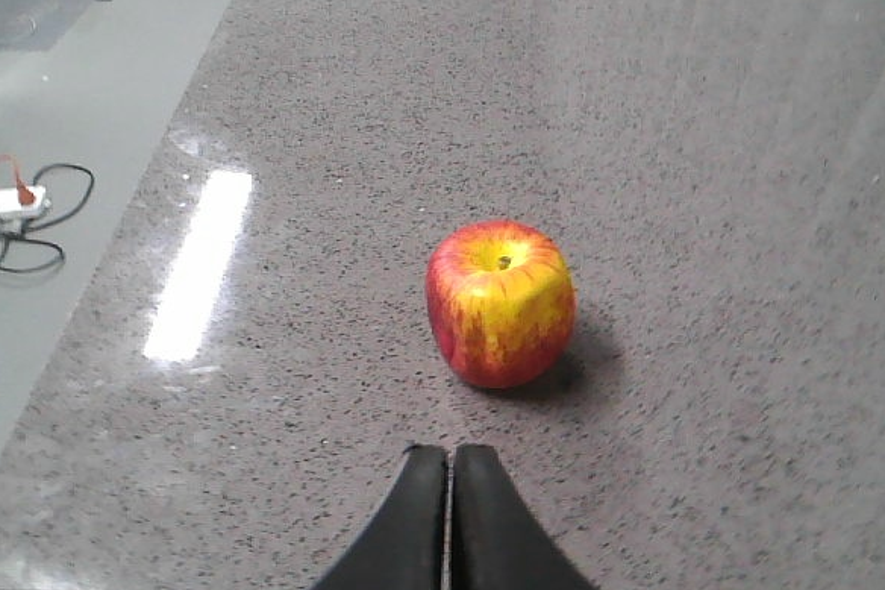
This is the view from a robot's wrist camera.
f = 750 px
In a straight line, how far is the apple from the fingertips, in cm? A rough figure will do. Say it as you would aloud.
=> twenty-two centimetres
